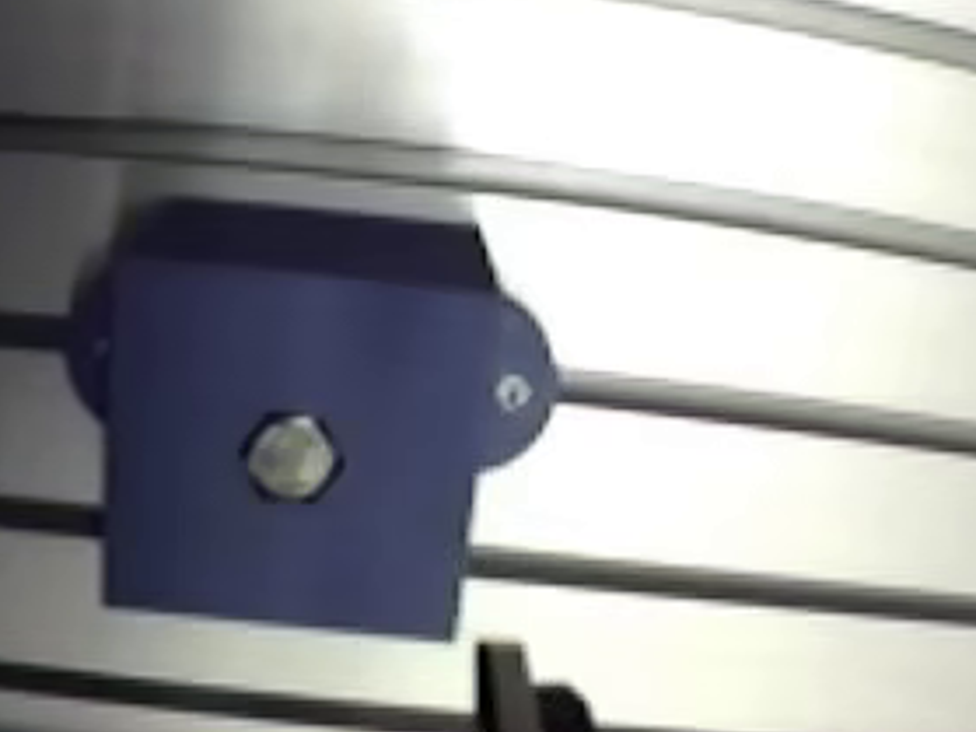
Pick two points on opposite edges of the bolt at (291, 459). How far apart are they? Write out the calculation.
Actual size ~ 1.7 cm
Opposite edges: (270, 417), (311, 498)
Size in pixels = sqrt((311 - 270)**2 + (498 - 417)**2) = 91 px
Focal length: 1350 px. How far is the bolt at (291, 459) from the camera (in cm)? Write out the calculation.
Distance = focal length * actual size / size in pixels = 1350 * 1.7 / 91 = 25.2 cm
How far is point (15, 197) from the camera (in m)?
0.309
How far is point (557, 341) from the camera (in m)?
0.324
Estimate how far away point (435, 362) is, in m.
0.254
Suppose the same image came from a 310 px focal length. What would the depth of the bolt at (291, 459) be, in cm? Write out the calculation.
Distance = focal length * actual size / size in pixels = 310 * 1.7 / 91 = 5.8 cm
